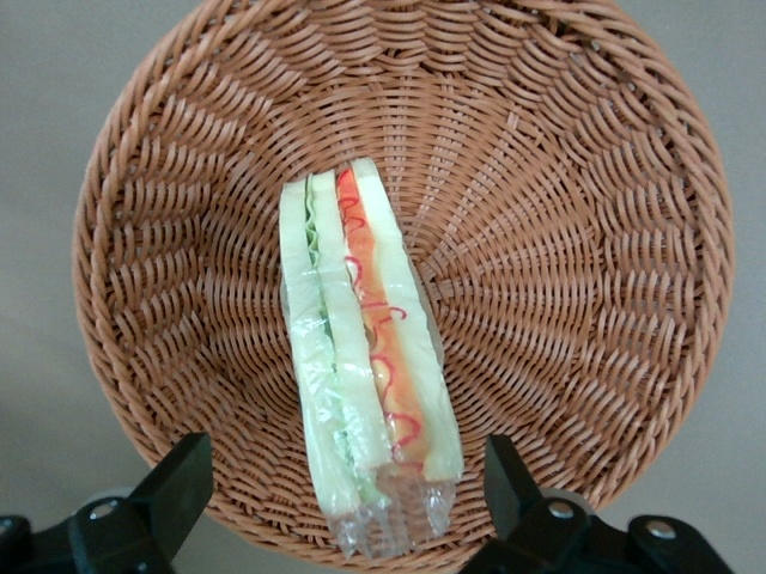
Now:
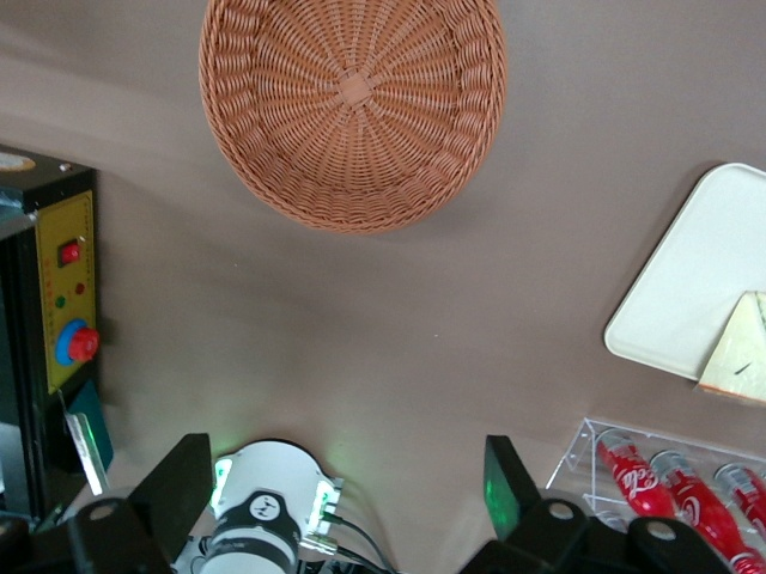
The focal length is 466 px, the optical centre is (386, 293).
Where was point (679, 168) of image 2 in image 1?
out of view
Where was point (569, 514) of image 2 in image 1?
on the gripper
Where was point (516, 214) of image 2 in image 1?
hidden
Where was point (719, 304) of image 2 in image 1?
out of view
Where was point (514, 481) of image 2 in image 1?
on the gripper
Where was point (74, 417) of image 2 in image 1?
out of view
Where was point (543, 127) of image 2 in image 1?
[715, 420]
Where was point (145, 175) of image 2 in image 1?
out of view
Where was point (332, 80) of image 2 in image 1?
hidden
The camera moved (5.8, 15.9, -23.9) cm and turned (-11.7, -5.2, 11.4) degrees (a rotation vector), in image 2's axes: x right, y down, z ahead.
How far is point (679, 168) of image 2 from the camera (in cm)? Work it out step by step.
Same point in image 1: out of view, so can't triangulate
Depth by eye: about 51.9 cm
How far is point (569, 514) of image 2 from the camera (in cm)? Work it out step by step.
Same point in image 1: it moves with the camera, so can't triangulate
Depth by eye: about 10.2 cm
